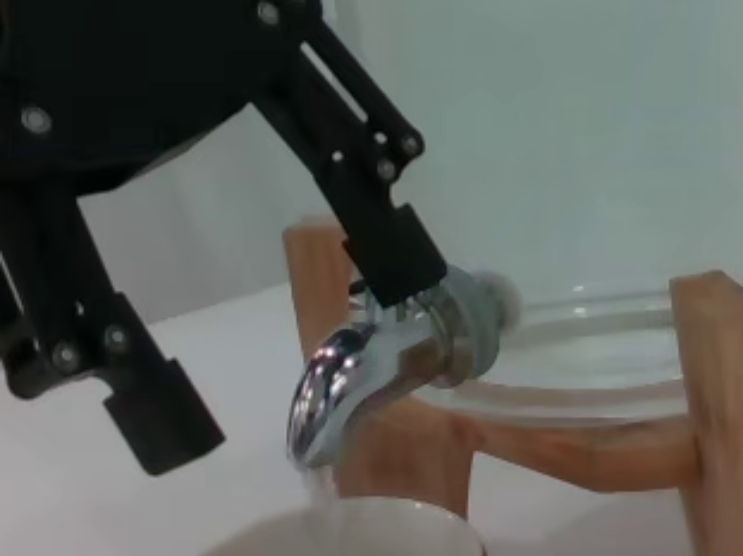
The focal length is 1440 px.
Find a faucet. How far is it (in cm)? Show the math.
Location: (440, 337)
Edges: (290, 411), (503, 283)
Size in the image = √((503 - 290)² + (411 - 283)²) = 249 px
True size ≈ 6.4 cm
Depth = focal length · true size / size in the image = 1440 · 6.4 / 249 = 37.0 cm
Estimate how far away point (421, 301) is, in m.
0.378
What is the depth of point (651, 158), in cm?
36.7
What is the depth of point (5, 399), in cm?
79.5
